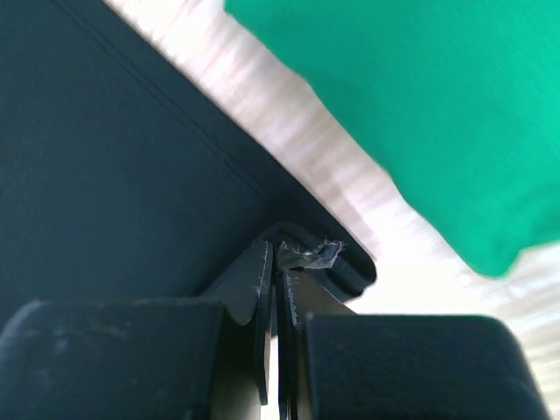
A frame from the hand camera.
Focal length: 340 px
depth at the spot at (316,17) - 11.4cm
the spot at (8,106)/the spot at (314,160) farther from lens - the spot at (8,106)
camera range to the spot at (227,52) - 16.8cm
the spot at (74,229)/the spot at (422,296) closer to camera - the spot at (422,296)
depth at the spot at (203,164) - 20.1cm
